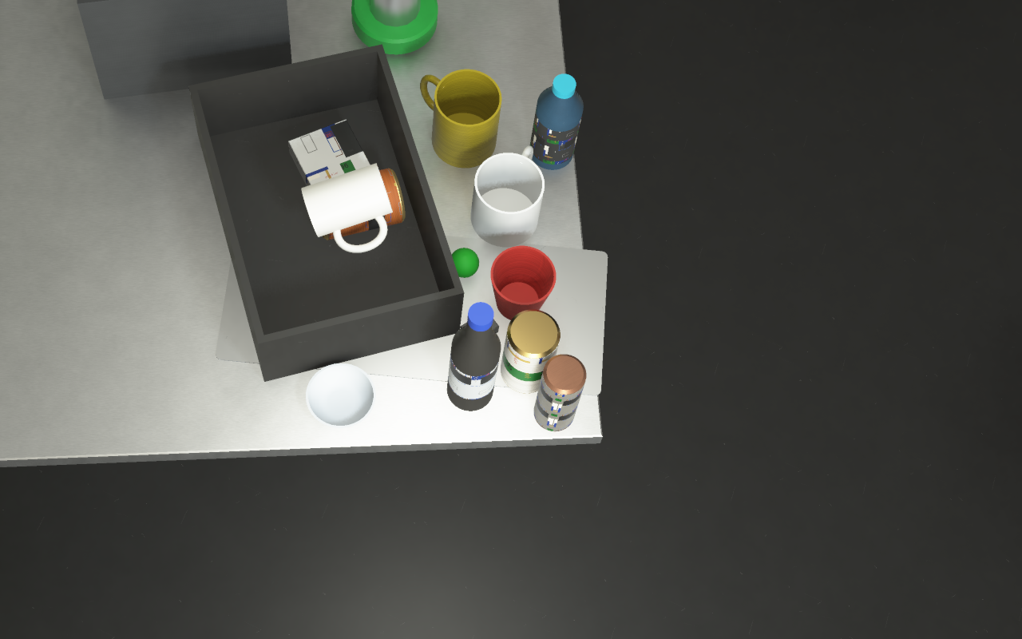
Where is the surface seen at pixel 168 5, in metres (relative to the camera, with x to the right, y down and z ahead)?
(-0.436, -0.400, 2.032)

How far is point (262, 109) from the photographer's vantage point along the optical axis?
7.067 feet

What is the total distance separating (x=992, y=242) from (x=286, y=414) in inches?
59.82

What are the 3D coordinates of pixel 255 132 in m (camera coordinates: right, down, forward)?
(-0.349, -0.256, 2.182)

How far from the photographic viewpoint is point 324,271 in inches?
82.73

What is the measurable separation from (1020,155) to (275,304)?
63.80 inches

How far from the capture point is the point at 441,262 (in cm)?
202.2

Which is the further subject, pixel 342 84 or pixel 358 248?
pixel 342 84

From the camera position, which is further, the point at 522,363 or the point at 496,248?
the point at 496,248

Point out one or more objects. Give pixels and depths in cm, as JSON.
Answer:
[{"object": "cup", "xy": [521, 279], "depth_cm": 211.1}, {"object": "box", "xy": [327, 152], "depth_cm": 214.2}]

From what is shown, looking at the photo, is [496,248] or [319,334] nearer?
[319,334]

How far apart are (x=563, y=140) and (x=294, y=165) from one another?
36.7 cm

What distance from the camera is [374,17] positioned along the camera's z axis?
2237 mm

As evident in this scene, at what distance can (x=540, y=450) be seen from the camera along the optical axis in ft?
8.871

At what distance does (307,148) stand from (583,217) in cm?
86.0

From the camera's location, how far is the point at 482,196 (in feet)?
7.107

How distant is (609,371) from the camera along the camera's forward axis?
2.775 metres

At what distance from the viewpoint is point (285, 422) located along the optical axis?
6.607 ft
